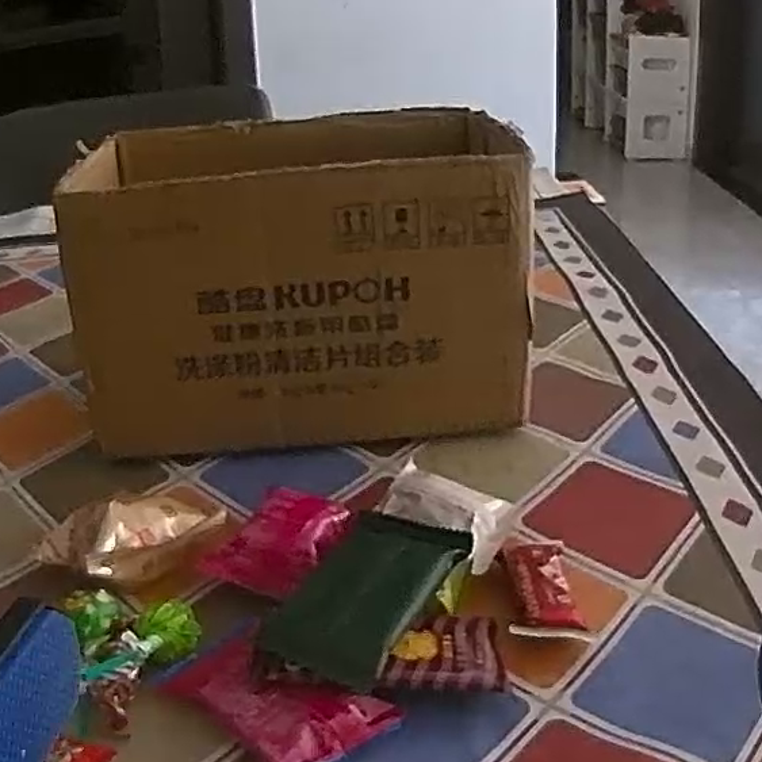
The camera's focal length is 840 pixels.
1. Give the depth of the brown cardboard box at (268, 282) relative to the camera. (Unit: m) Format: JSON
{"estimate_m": 0.390}
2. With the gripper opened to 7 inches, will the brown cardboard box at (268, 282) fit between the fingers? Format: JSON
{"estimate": false}
